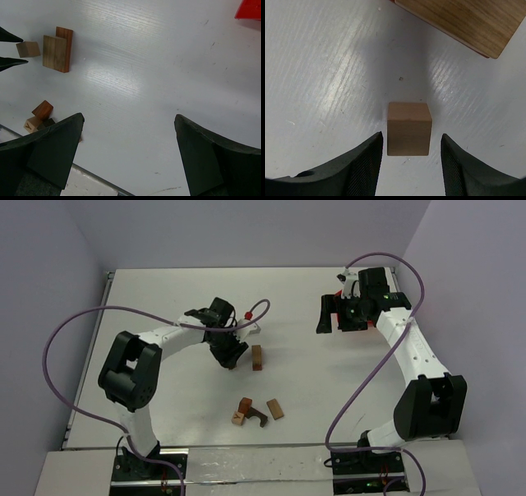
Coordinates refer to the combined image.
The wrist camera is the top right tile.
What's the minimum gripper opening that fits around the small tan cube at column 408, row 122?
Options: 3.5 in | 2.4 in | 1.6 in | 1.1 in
1.1 in
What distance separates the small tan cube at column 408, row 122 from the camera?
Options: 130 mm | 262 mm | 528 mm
130 mm
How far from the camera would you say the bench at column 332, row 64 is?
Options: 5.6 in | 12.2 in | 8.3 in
5.6 in
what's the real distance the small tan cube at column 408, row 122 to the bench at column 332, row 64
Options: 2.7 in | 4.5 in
2.7 in
